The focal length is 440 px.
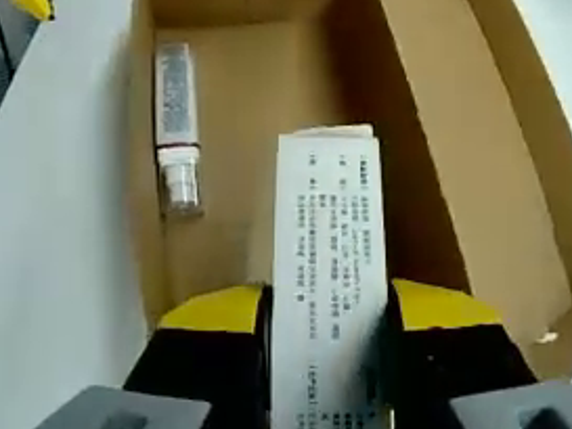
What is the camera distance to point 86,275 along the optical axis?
0.277 meters

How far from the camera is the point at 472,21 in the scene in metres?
0.332

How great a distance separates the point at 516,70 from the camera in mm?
319

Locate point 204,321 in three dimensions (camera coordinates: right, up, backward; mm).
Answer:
(-18, -25, -98)

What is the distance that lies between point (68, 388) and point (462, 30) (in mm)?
397

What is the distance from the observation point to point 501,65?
32.9cm

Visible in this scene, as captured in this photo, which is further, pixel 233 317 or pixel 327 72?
pixel 327 72

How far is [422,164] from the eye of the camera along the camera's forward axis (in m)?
0.238

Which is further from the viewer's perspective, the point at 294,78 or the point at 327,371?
the point at 294,78

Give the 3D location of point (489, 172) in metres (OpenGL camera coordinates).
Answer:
(0.130, 0.022, -0.263)

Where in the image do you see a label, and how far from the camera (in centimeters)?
[174, 126], 27.6 centimeters

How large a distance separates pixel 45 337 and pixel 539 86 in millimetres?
413

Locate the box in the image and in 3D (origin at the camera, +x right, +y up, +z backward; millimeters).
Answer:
(348,141), at (17, 20, -117)

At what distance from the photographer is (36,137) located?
29.4 cm

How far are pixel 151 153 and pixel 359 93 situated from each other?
5.97 inches

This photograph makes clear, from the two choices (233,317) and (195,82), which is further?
(195,82)

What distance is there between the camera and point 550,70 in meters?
0.364

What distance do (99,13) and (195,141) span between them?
163 millimetres

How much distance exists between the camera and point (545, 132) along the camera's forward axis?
304mm
